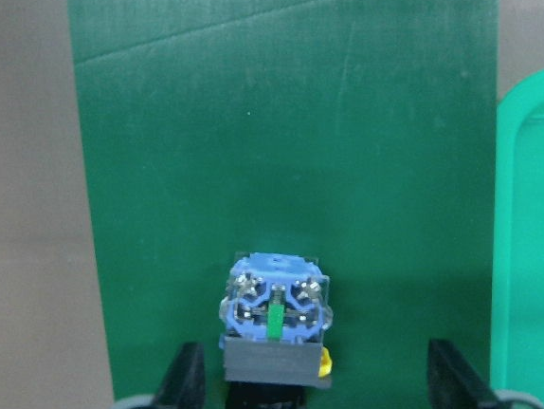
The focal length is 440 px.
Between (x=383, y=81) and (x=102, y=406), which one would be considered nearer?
(x=383, y=81)

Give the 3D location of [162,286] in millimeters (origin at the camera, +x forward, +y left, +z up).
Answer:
(163, 40, -30)

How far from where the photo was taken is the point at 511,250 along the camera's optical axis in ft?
0.774

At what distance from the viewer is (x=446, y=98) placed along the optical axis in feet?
0.507

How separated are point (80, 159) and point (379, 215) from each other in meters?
0.157

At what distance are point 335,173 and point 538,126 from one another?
13.7cm

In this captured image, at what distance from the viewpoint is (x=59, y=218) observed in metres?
0.234

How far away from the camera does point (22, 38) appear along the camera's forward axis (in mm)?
220

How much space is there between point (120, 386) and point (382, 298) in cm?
10.5

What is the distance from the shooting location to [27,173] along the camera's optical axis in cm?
23.0

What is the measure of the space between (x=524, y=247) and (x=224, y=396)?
0.576 ft

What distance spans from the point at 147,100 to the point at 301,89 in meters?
0.054

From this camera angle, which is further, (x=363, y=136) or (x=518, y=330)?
(x=518, y=330)

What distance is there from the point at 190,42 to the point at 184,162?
0.135 feet

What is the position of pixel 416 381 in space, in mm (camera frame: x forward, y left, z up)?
(171, -56, -69)

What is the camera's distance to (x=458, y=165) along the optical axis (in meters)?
0.158

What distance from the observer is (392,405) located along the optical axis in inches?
6.81

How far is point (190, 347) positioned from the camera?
0.145m

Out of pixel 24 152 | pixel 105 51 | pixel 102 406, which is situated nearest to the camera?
pixel 105 51

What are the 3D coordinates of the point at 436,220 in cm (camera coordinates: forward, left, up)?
(16.1, -6.1, -0.6)

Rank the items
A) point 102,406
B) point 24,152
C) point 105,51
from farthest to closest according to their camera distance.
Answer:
point 102,406 → point 24,152 → point 105,51

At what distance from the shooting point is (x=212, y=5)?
14.8 cm

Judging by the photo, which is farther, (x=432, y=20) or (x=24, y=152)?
(x=24, y=152)
